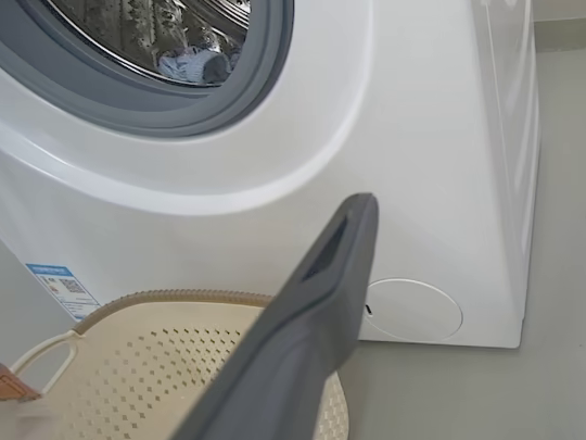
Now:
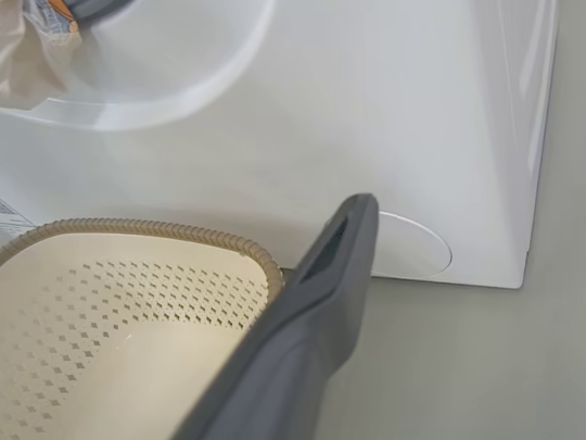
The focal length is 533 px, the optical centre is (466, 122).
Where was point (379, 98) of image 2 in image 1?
[416, 185]
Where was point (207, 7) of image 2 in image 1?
[298, 121]
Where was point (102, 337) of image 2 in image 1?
[154, 400]
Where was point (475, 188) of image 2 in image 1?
[483, 255]
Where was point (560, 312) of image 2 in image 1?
[551, 369]
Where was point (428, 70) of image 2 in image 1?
[453, 164]
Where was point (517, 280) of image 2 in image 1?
[515, 341]
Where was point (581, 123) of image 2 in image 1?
[563, 216]
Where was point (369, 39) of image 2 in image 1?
[414, 143]
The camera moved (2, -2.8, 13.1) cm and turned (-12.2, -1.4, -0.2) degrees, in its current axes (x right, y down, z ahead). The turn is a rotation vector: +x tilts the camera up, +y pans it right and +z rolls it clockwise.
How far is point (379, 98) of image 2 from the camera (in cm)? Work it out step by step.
Match in image 1: (416, 185)
Lens distortion: small
Corrected for the turn = (416, 185) rotated by (12.2, 1.4, 0.2) degrees = (429, 71)
Disparity in x = 429 - 379 = 50 px
Pixels from centre = 429 - 466 = -37 px
Depth = (focal length · move right - pixels from centre · move ahead) / disparity = (533 · 2 - (-37) · 13.1) / 50 = (1066 - (-484.7)) / 50 = 1550.7 / 50 = 31.0 cm
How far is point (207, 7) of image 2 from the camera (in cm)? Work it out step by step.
Match in image 1: (298, 121)
Lens distortion: small
Corrected for the turn = (298, 121) rotated by (12.2, 1.4, 0.2) degrees = (309, 6)
Disparity in x = 309 - 207 = 102 px
Pixels from centre = 309 - 466 = -157 px
Depth = (focal length · move right - pixels from centre · move ahead) / disparity = (533 · 2 - (-157) · 13.1) / 102 = (1066 - (-2056.7)) / 102 = 3122.7 / 102 = 30.6 cm
